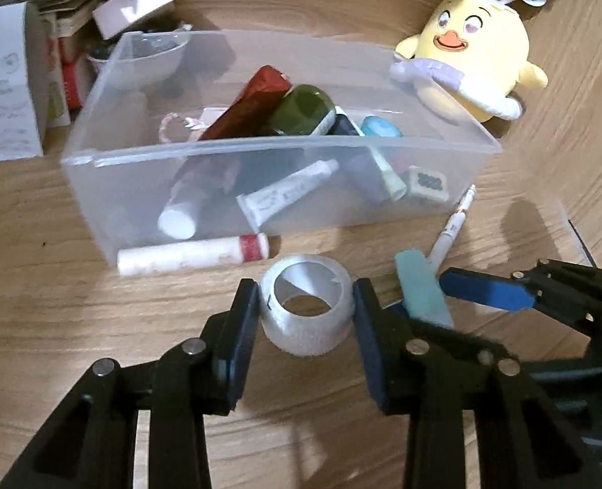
How far does the camera sit from the spot at 533,276?
143 mm
Of the spot at 299,341 and the spot at 321,293, which sits deeper in the scene?
the spot at 321,293
Using depth, how far is the spot at 337,194 from the spot at 299,341?
90 mm
Depth estimate for the spot at 337,194, please.
173 mm
Would the spot at 141,37 be more than 300 mm from the camera in this shot?
no
Is the spot at 509,178 in excess of 210 mm from the lens?
yes
distance the spot at 533,276 and the spot at 141,37
320 mm
In this picture, how far from the camera is the spot at 192,15?
263 mm
